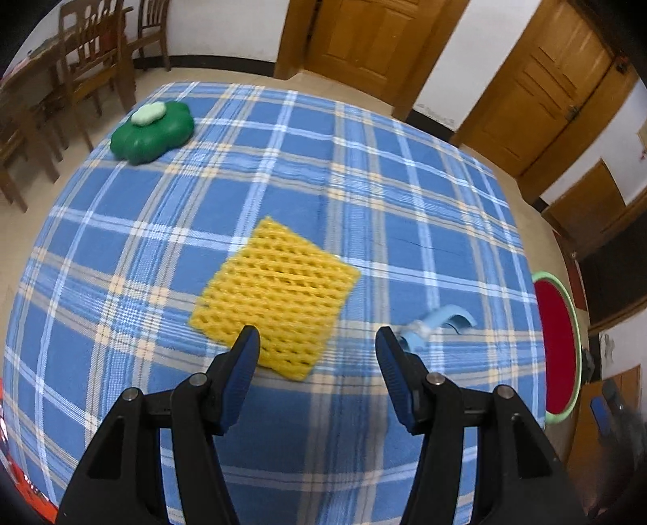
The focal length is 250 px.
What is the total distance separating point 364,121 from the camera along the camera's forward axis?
0.284 meters

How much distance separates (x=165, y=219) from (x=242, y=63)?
1901 mm

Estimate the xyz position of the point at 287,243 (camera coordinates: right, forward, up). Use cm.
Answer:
(-2.1, 15.6, 1.5)

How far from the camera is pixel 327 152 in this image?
234 mm

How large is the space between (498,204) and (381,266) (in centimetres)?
25.2

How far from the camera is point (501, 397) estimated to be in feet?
0.175

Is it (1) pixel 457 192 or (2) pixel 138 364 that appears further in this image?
(1) pixel 457 192

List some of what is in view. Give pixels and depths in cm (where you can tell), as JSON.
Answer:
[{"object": "square yellow foam net", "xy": [275, 295]}, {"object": "small pale blue curved scrap", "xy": [435, 325], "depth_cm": 15.5}, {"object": "blue plaid tablecloth", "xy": [170, 210], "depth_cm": 16.7}]

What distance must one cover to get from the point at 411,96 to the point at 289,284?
1706 mm

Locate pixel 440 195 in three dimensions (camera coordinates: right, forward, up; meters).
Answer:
(0.135, 0.249, 0.081)

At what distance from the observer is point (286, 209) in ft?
0.624

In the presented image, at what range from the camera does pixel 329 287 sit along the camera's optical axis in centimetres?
15.3

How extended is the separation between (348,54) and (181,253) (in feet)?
6.441

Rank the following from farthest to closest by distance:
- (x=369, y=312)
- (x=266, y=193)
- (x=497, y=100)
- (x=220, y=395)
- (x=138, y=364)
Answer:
(x=497, y=100)
(x=266, y=193)
(x=369, y=312)
(x=138, y=364)
(x=220, y=395)

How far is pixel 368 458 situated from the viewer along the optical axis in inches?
4.82

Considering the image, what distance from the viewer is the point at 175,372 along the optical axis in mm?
122

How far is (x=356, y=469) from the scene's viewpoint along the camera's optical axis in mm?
118

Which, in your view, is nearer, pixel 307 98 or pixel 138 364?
pixel 138 364
